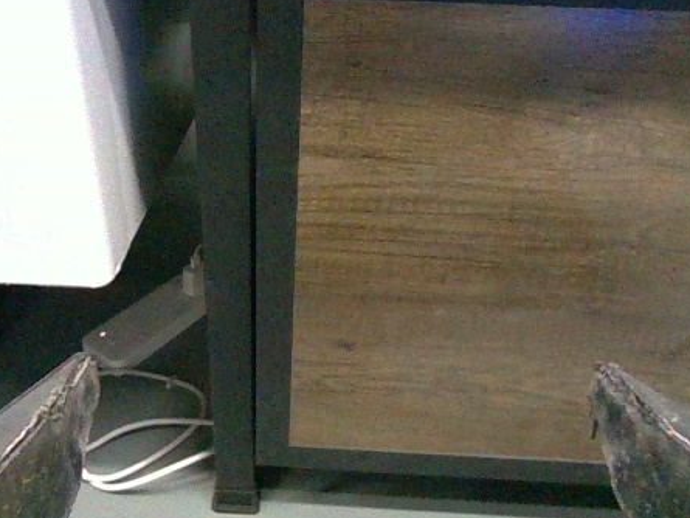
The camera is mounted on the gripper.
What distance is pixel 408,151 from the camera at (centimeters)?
I'd estimate 40.3 cm.

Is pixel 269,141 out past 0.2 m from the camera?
Yep.

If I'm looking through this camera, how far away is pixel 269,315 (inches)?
Looks like 19.0 in.

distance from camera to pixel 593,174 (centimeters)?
Close to 41.5 cm.

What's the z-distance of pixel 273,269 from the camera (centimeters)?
45.7 cm.

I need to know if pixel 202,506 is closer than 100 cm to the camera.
Yep.

